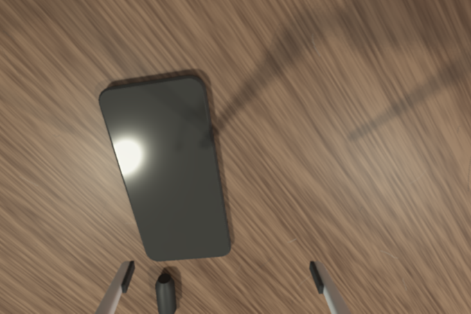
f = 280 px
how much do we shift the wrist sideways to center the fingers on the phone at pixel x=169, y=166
left 36 millimeters
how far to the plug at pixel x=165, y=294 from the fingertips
about 127 millimeters
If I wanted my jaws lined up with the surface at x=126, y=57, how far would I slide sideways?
left 61 millimeters
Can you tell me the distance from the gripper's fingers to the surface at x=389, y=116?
about 144 millimeters
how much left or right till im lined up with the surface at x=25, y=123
left 139 millimeters
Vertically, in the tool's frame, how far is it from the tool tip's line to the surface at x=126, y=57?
up 93 millimeters
